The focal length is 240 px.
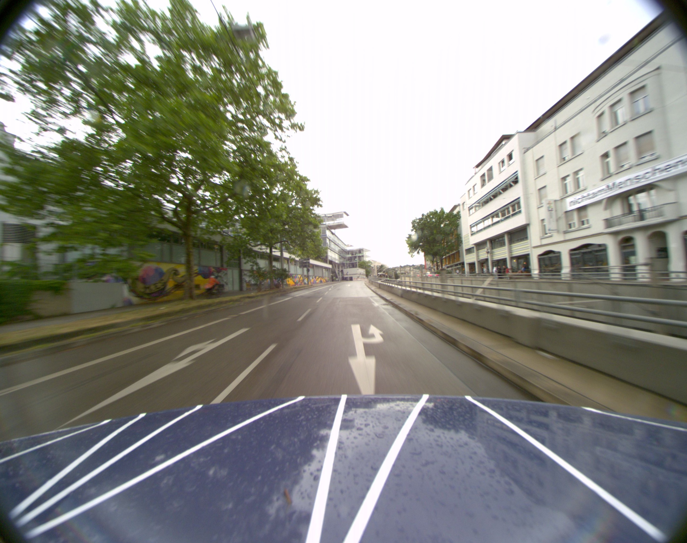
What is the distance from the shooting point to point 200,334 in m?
7.77

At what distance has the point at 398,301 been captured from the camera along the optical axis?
13.0m

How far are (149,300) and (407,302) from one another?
17832mm

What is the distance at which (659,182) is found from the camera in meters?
16.6

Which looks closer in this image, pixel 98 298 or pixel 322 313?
pixel 322 313

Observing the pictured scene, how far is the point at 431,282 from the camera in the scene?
3434 centimetres

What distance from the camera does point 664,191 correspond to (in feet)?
55.1

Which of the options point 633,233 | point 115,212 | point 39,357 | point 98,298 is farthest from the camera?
point 633,233

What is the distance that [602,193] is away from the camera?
20066 millimetres

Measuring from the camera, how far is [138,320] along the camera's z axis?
883 cm

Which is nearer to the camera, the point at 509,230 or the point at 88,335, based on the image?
the point at 88,335

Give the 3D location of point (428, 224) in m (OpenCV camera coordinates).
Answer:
(21.57, -12.82, 62.23)

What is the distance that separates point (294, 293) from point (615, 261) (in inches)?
1094

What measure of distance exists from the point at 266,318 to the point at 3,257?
1552cm

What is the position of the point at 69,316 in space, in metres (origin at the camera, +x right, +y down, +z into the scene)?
(-14.74, 2.29, 12.89)

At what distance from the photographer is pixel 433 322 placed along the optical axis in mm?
7367

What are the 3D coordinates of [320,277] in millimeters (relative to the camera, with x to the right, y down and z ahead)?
(-5604, 707, 56124)

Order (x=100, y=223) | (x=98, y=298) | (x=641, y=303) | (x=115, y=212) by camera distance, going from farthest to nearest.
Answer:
(x=98, y=298) → (x=641, y=303) → (x=115, y=212) → (x=100, y=223)

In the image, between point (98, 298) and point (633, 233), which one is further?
point (633, 233)

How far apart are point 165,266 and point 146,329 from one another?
41.9 feet

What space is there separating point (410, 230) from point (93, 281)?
65.9 meters

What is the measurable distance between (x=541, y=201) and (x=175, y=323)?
3533cm

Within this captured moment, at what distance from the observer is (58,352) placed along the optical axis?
589 cm
